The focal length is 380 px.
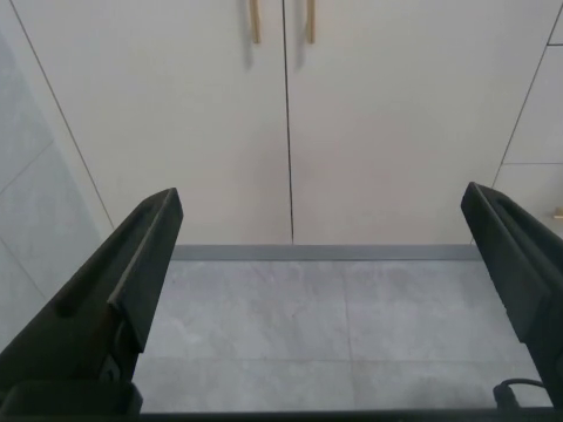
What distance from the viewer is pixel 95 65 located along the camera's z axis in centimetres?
62.4

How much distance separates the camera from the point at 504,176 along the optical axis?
75.1 centimetres

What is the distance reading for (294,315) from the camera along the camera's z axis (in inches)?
35.03

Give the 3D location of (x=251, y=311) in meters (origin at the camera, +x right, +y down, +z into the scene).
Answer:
(-0.070, 0.237, 0.905)

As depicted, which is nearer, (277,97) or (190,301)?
(277,97)

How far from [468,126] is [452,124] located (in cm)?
3.1

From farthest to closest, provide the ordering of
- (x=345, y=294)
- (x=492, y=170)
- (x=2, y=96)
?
(x=345, y=294) > (x=492, y=170) > (x=2, y=96)

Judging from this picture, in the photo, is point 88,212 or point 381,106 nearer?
point 381,106

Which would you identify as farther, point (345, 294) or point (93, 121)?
point (345, 294)

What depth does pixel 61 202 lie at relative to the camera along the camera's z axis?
0.737 m

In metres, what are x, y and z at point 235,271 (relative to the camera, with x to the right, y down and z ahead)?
(-0.118, 0.154, 0.986)

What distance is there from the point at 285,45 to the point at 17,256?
0.543 meters

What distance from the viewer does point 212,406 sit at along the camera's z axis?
0.750m

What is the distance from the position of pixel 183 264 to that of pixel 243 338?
0.272 meters

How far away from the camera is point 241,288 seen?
0.948 m

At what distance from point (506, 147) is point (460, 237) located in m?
0.251

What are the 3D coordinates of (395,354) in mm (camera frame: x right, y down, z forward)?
(247, 310, 810)

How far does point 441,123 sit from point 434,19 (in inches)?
7.21

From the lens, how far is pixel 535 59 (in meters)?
0.594

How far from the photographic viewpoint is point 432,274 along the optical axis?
95.0cm

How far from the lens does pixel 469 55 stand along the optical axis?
0.594 metres

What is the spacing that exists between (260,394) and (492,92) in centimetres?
70.9

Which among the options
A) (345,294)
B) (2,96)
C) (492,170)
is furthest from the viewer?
(345,294)
